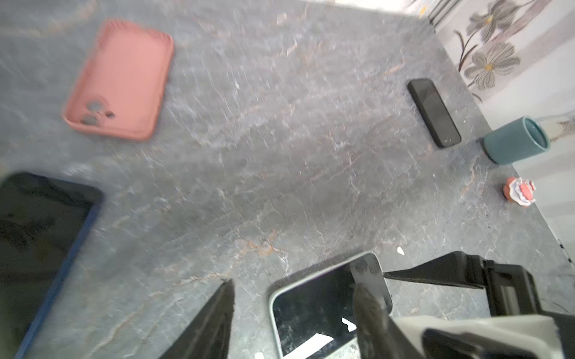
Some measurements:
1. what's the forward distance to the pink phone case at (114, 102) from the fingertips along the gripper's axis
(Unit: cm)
Looks like 17.7 cm.
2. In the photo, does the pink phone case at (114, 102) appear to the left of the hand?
Yep
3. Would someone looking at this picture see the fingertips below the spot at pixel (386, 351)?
Nope.
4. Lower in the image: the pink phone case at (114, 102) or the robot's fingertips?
The robot's fingertips are lower in the image.
